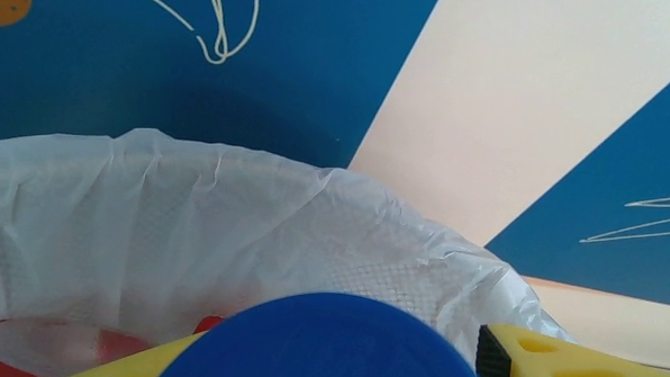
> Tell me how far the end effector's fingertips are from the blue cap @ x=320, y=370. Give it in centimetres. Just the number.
3.6
